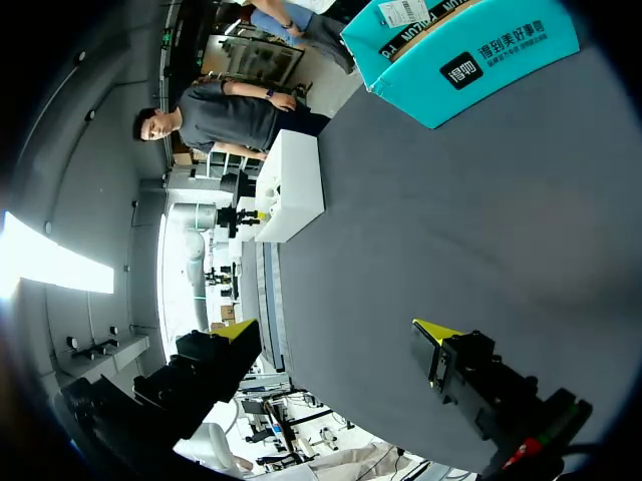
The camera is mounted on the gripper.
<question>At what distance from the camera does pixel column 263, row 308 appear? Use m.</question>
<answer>It's 1.366 metres away.</answer>
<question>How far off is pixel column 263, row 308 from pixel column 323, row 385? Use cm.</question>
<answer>My estimate is 87.0 centimetres.</answer>
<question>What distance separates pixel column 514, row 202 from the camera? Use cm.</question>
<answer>Depth: 20.6 centimetres.</answer>
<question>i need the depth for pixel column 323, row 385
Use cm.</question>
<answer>It's about 63.2 centimetres away.</answer>
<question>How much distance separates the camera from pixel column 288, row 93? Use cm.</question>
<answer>Roughly 296.6 centimetres.</answer>
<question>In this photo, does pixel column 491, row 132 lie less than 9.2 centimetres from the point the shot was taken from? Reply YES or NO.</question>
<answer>NO</answer>
